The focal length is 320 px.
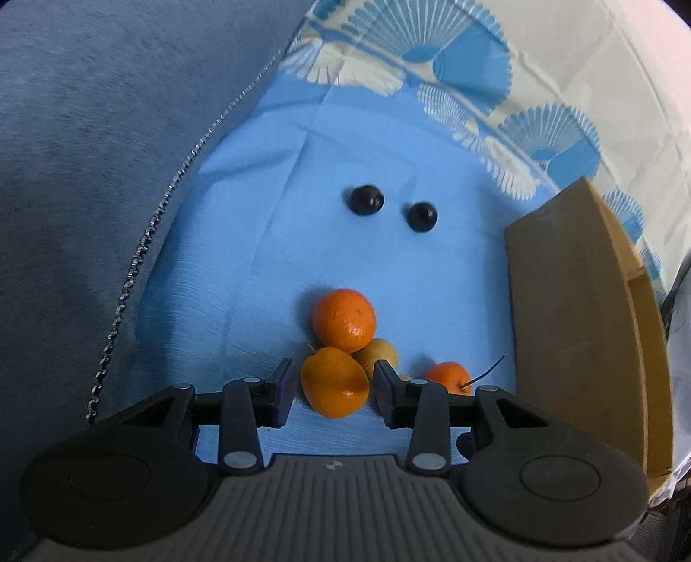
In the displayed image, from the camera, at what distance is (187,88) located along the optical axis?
0.104 meters

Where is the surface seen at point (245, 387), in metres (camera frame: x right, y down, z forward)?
(-0.029, 0.031, 0.097)

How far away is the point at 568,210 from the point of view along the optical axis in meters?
0.274

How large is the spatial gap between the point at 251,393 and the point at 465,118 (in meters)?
0.518

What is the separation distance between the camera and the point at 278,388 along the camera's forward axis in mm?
104

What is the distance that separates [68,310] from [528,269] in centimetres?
37.9

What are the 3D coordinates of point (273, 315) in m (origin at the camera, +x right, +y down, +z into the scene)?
(-0.038, 0.016, 0.191)

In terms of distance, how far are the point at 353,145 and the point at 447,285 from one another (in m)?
0.158

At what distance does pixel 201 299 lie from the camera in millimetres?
161

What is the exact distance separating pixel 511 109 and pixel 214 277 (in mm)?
513

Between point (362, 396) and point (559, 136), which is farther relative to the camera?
point (559, 136)

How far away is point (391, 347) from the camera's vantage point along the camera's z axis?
0.198 m

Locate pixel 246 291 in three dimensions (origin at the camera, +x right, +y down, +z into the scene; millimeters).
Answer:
(-53, 1, 187)

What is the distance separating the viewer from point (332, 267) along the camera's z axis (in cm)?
22.6

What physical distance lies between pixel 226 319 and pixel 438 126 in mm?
373

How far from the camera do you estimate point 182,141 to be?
134 millimetres

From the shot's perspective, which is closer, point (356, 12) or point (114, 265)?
point (114, 265)

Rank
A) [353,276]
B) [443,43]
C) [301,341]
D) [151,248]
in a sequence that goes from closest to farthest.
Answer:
[151,248]
[301,341]
[353,276]
[443,43]

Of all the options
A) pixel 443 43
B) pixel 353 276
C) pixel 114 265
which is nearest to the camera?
pixel 114 265

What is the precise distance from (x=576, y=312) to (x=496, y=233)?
0.485ft

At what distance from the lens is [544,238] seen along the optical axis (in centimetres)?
30.0

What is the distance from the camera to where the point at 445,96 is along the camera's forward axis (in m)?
0.418

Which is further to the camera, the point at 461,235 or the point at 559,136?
the point at 559,136
